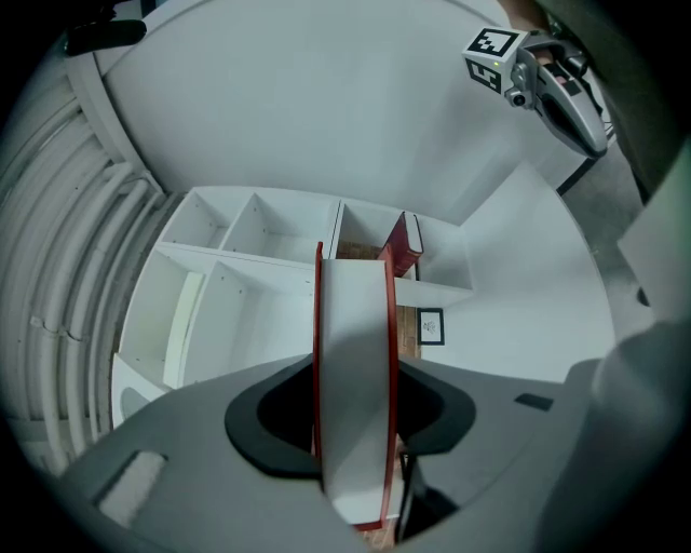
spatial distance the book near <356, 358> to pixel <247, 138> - 40 inches
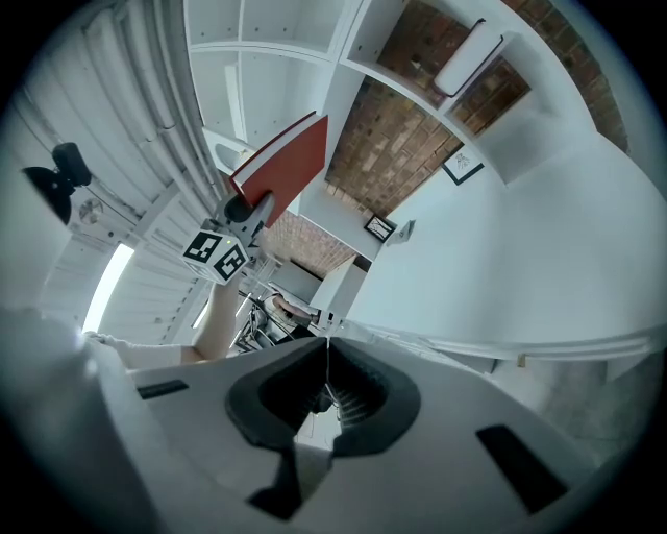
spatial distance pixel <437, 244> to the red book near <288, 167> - 19 inches
